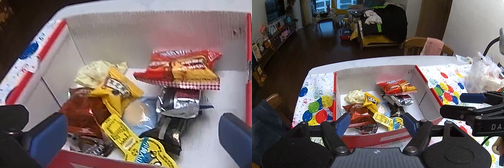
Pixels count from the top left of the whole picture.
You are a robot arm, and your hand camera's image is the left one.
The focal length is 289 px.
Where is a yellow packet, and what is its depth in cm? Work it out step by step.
Position in the image: (118, 86)
Edges: (102, 81), (129, 103)
Span in pixels = √((129 − 102)² + (103 − 81)²) = 35 px
Physical span ≈ 4.6 cm
Distance from the camera = focal length × physical span ÷ span in pixels = 289 × 4.6 ÷ 35 = 38.0 cm
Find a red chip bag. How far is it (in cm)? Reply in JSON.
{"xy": [179, 68], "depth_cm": 32.1}
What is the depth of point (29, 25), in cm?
213.3
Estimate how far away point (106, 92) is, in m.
0.370
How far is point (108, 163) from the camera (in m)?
0.246
